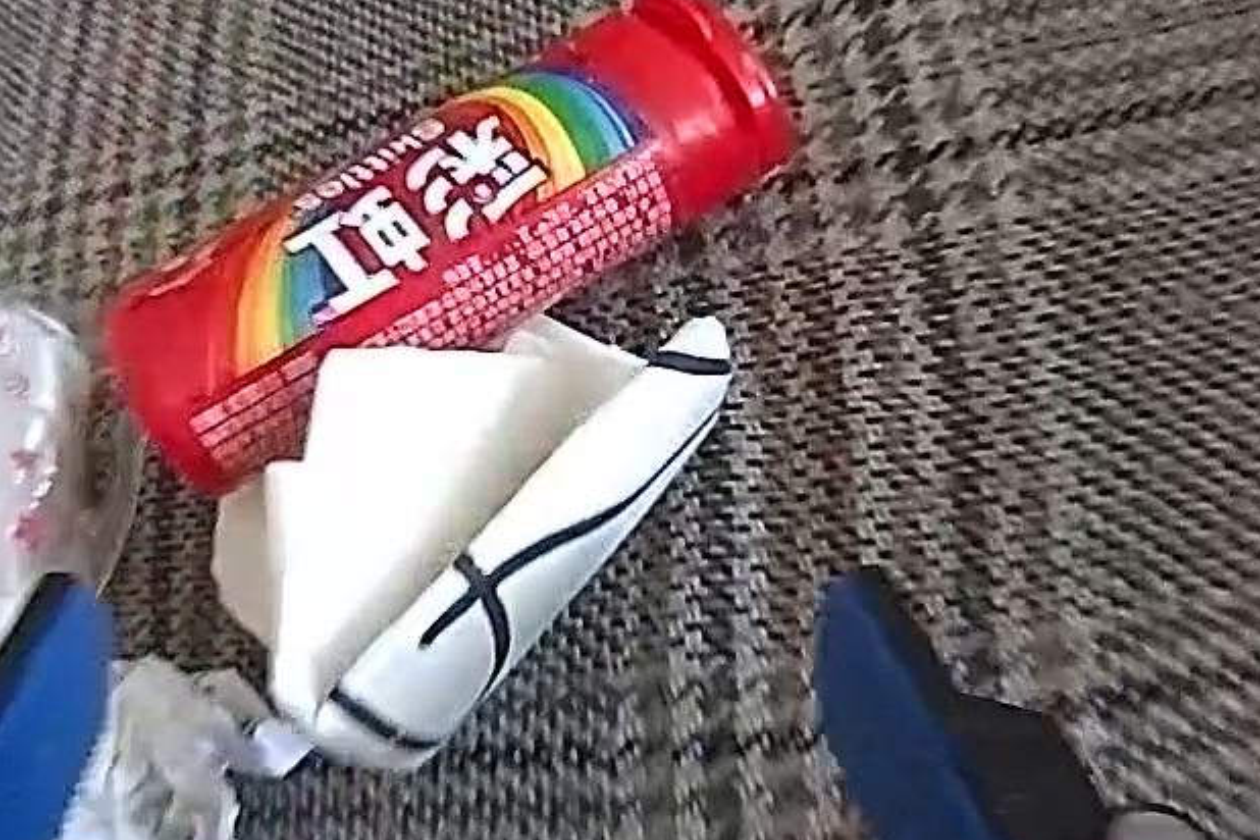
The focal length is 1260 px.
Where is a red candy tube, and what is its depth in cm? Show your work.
Position in the image: (457, 237)
Endpoints: (133, 415), (756, 51)
Apparent size = sqrt((756 - 133)**2 + (415 - 51)**2) = 722 px
Real size ~ 9.1 cm
Depth = focal length * real size / apparent size = 1260 * 9.1 / 722 = 15.9 cm
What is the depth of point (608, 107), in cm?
15.5
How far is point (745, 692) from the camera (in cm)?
14.8
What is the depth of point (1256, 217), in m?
0.142
